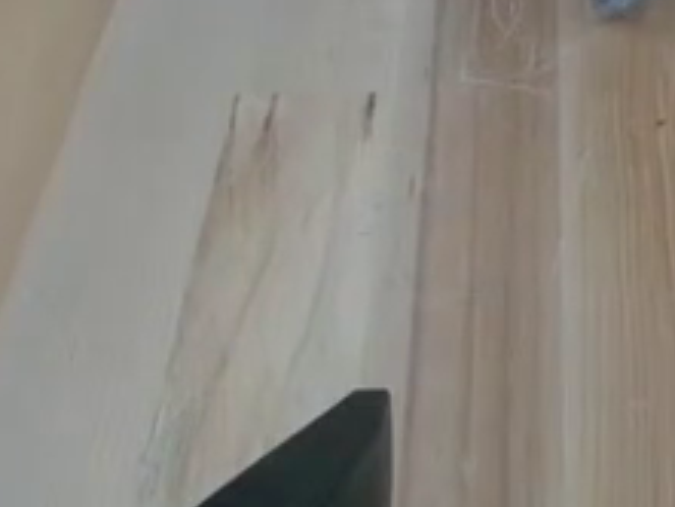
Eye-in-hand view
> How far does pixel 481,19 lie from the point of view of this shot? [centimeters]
27.8 centimeters
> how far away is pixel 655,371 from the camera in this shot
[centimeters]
20.5 centimeters
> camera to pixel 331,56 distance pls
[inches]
11.0 inches
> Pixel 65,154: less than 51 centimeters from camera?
yep
